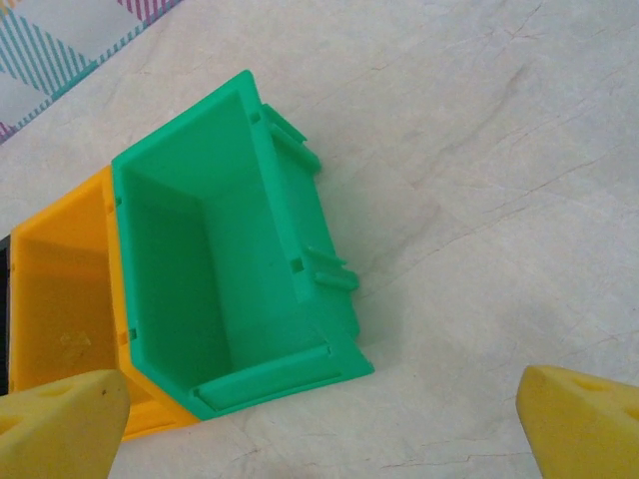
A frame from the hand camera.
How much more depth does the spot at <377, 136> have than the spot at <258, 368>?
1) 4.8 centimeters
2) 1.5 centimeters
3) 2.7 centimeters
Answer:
1
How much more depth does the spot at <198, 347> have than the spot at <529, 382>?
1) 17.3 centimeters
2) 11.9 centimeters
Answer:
1
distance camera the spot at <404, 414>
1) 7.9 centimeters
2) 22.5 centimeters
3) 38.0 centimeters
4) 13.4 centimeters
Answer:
2
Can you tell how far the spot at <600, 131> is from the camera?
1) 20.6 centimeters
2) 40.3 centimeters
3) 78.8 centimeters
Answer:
1
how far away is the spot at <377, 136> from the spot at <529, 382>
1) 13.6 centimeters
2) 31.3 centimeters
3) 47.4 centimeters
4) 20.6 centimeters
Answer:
4
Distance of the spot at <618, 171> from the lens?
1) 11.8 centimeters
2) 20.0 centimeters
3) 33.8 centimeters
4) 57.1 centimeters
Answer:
2
